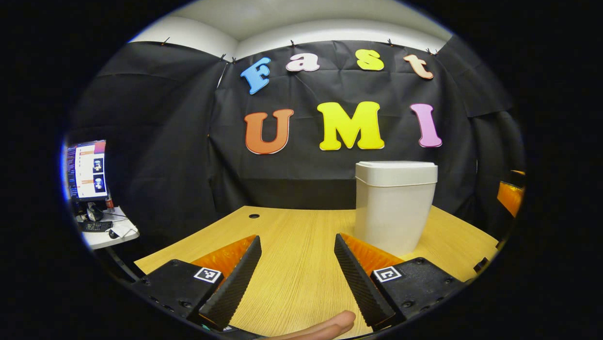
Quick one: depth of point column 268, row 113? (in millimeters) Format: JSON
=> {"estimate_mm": 839}
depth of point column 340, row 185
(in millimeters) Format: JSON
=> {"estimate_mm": 778}
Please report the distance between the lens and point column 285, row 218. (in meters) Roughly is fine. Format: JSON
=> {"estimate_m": 0.68}
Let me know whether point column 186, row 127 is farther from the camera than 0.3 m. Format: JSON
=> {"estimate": true}
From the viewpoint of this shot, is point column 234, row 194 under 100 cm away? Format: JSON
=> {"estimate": true}
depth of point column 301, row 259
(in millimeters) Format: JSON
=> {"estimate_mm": 371}
